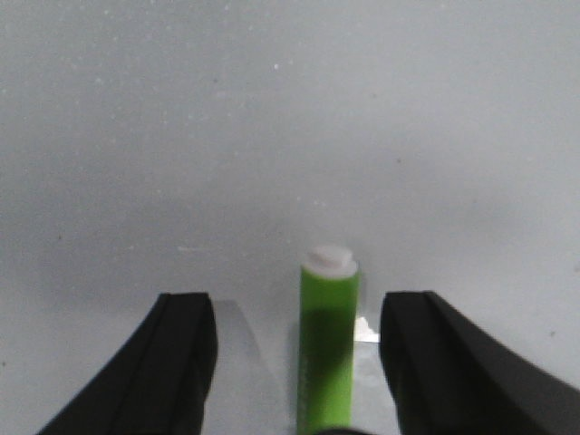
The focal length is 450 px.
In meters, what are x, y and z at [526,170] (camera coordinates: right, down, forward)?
(0.067, -0.010, 0.125)

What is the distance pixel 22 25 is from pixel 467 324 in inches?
5.10

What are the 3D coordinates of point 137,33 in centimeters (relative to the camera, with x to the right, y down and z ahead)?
(-3.9, -4.5, 11.7)

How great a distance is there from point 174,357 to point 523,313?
0.336 feet

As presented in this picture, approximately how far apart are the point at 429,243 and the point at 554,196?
3.7 centimetres

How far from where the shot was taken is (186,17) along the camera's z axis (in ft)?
0.382

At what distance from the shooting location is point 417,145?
123 mm

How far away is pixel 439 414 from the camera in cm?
7.4

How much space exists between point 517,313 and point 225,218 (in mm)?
90

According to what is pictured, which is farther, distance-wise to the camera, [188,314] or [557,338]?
[557,338]

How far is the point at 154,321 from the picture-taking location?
9.9cm

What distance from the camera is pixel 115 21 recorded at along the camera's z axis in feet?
0.382

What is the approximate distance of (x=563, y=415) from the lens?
0.217ft

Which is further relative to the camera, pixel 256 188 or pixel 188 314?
pixel 256 188

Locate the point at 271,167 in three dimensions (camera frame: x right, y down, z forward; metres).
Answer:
(-0.004, -0.011, 0.124)

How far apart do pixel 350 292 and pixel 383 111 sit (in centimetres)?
5.0

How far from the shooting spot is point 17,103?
12.0cm

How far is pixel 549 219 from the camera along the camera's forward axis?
128 mm

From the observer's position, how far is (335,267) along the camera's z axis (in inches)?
4.83

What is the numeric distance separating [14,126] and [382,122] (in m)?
0.099

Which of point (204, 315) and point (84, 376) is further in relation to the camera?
point (84, 376)
